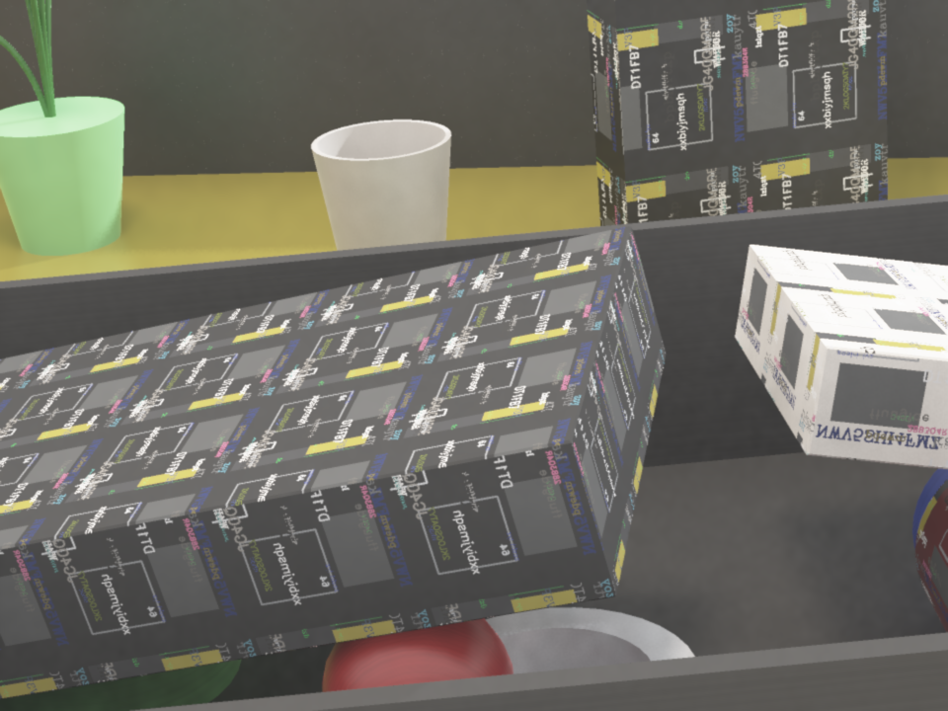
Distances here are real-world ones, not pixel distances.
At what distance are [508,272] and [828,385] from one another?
5.46 inches

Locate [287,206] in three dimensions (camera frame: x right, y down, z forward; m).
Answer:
(-0.124, -0.099, 1.450)

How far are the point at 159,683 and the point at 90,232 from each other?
610 mm

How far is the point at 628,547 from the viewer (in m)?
0.942

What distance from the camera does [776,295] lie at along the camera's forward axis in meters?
0.846

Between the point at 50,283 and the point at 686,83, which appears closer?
the point at 50,283

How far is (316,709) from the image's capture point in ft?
1.999

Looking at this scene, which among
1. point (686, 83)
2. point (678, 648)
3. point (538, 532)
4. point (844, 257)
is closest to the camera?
point (538, 532)

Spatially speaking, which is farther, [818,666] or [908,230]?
[908,230]

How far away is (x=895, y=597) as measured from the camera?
88.2cm

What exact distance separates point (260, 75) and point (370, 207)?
310 millimetres

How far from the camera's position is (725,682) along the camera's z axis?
24.11 inches

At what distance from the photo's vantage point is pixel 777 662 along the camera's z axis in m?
0.613

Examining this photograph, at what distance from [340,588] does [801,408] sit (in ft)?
0.617

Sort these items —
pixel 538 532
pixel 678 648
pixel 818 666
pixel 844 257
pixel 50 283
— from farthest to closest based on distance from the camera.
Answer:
1. pixel 50 283
2. pixel 844 257
3. pixel 678 648
4. pixel 538 532
5. pixel 818 666

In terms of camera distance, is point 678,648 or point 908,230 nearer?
point 678,648

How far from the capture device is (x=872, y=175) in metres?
1.300

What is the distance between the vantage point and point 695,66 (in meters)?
1.248

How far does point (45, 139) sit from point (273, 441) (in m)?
0.662

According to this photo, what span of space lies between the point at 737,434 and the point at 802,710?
40.3cm

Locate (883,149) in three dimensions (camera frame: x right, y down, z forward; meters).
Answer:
(0.244, -0.123, 1.296)

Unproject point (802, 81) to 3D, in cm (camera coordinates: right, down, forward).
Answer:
(19.1, -16.0, 126.8)

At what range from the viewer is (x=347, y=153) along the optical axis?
1.279 m
